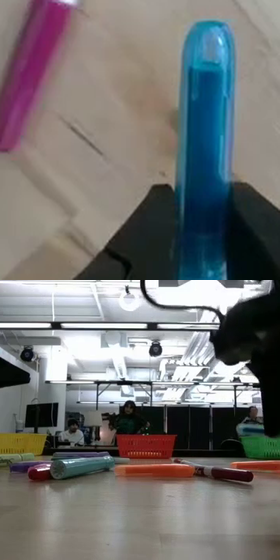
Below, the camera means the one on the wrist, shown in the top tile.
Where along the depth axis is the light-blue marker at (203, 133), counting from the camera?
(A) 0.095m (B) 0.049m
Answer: A
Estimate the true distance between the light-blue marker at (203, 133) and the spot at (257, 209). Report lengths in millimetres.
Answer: 17mm
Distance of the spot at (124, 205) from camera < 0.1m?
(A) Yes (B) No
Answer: B
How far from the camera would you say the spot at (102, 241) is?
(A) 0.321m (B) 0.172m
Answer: B
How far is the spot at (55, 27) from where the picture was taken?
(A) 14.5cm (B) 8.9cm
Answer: A
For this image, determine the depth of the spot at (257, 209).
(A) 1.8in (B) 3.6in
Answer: B
